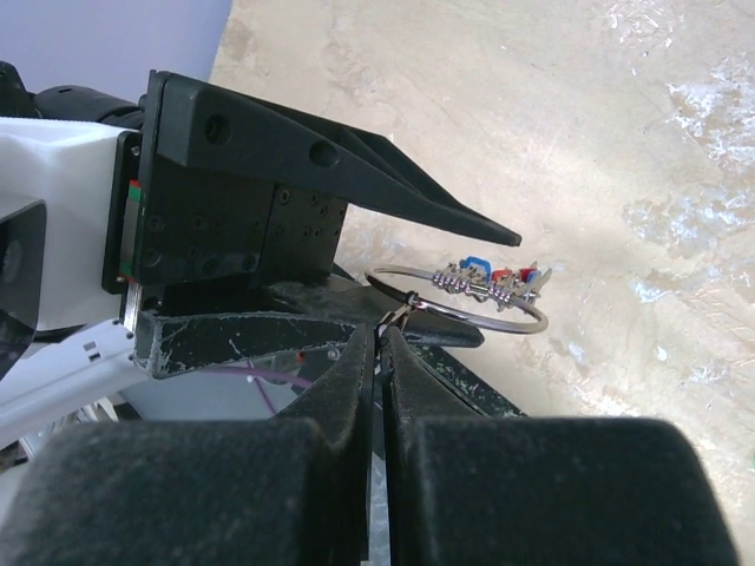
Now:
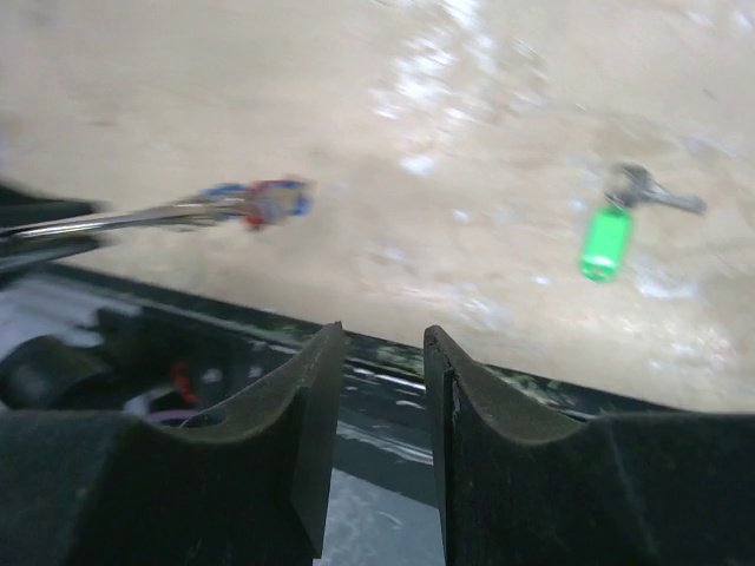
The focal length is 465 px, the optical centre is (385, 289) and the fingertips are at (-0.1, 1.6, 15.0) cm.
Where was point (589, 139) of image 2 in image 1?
out of view
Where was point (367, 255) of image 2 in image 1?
[550, 338]
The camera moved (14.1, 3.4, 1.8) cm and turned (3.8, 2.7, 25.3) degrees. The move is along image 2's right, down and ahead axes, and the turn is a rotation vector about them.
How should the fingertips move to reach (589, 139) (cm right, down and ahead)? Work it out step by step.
In image 1: out of view, so can't triangulate
Depth ≈ 27.9 cm
Right of the camera ≈ 12.4 cm
Down from the camera ≈ -9.1 cm
From the fingertips = (right, down, depth) - fingertips = (12.4, -9.1, 27.9) - (-0.1, 1.6, 15.0) = (12.5, -10.7, 12.9) cm
Is that point where the fingertips would close? no
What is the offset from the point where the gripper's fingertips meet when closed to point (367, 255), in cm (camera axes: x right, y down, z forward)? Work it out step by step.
In image 1: (550, 338)
Lens distortion: small
With the camera's turn undone = (550, 338) rotated by (-3.8, -2.7, -25.3) degrees = (539, 297)
Shift in x = 539 - 367 = 172 px
Pixels from centre = 539 - 385 = 154 px
Depth = (focal length * move right - pixels from centre * move ahead) / shift = (465 * 14.1 - 154 * 1.8) / 172 = (6556.5 - 277.2) / 172 = 6279.3 / 172 = 36.5 cm
Right of the camera = (x - centre x) * depth / focal length = (367 - 385) * 36.5 / 465 = -1.4 cm
Down from the camera = (y - centre y) * depth / focal length = (255 - 289) * 36.5 / 465 = -2.7 cm
From the fingertips = (right, down, depth) - fingertips = (-1.4, -2.7, 36.5) - (-0.1, 1.6, 15.0) = (-1.3, -4.3, 21.5) cm
Is that point where the fingertips would close? no
